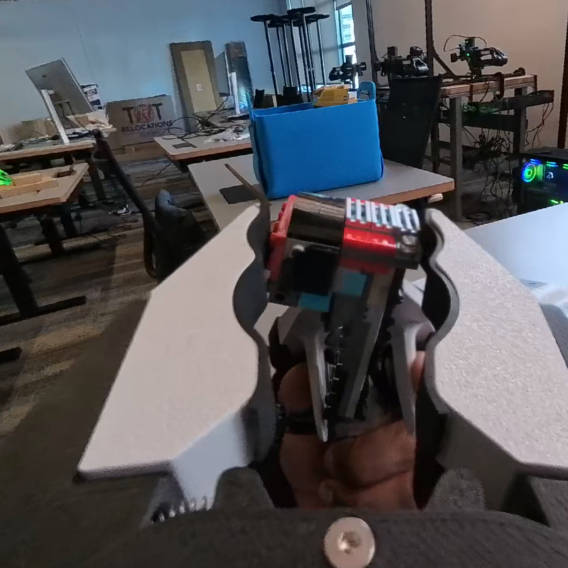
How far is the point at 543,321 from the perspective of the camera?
0.08 m

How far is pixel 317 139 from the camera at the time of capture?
1311 millimetres

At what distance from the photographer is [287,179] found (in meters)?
1.35

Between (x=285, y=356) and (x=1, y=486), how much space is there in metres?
0.16

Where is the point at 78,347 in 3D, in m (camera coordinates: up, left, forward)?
(-0.292, 0.982, 2.356)

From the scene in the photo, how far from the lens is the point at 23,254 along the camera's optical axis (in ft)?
12.59

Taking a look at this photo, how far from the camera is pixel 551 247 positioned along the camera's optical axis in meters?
0.69

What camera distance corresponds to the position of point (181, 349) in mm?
85

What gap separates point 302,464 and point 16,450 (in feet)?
0.61

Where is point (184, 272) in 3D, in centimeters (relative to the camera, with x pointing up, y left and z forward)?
(0.3, 2.2, 10.5)

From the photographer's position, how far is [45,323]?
2.66 meters

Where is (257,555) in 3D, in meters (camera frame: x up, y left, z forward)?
(-0.031, 0.002, 0.053)

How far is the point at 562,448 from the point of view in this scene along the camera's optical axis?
2.44 inches

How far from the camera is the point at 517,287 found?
0.302 feet
